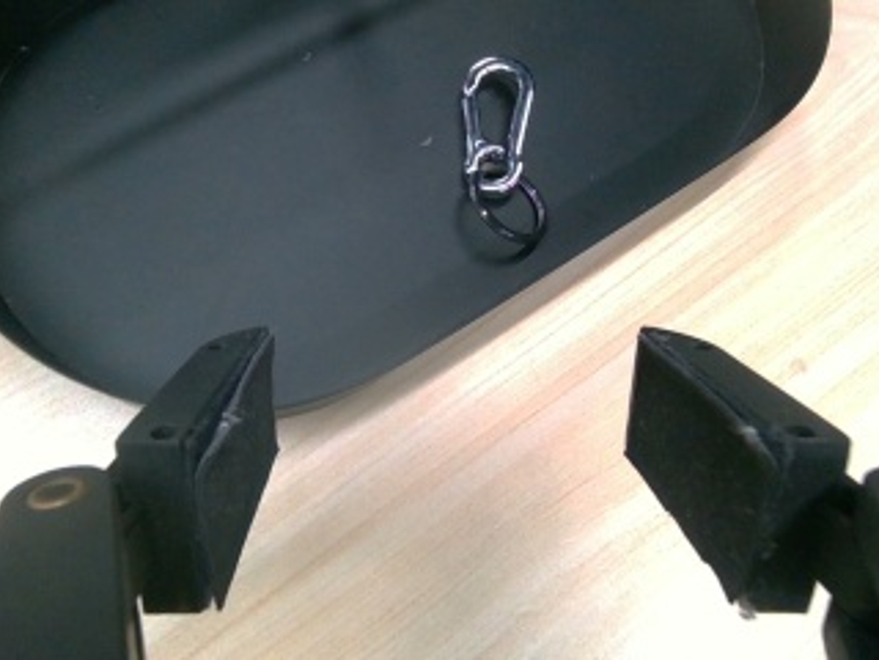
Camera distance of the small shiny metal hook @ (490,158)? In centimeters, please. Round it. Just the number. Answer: 20
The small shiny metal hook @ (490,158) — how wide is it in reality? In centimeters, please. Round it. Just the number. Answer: 2
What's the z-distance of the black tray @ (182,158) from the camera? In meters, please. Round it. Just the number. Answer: 0.18
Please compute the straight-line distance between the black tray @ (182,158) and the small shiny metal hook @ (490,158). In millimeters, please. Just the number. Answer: 97
